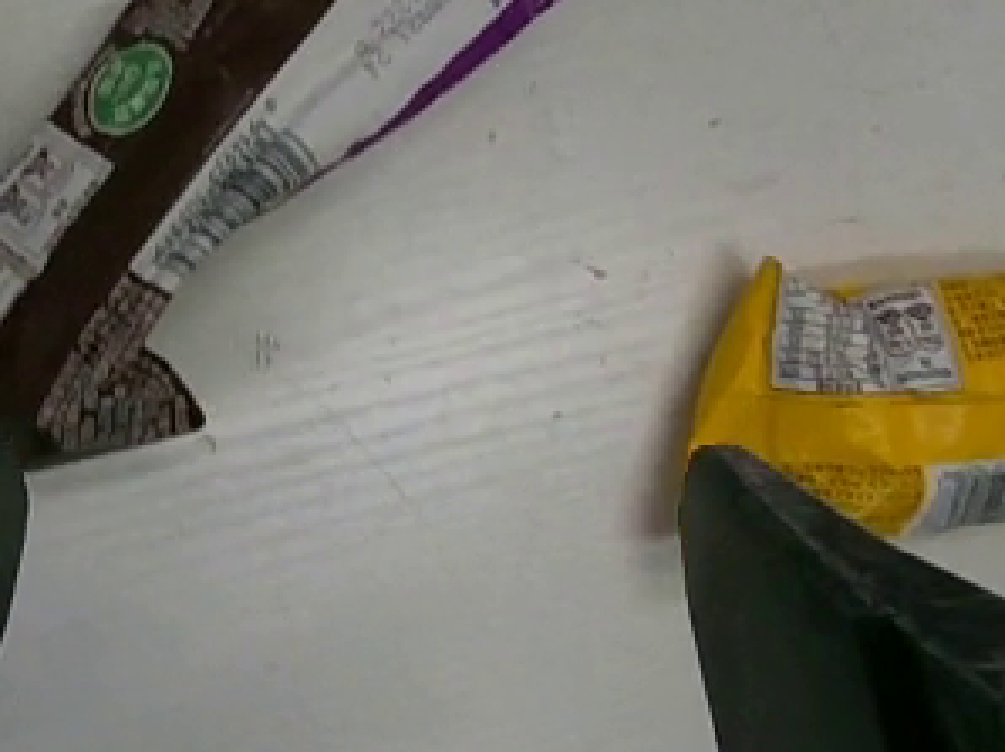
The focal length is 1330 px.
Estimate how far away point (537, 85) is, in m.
0.246
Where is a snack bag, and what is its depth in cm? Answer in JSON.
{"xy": [999, 396], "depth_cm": 25.9}
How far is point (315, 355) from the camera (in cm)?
24.3
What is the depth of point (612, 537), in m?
0.267
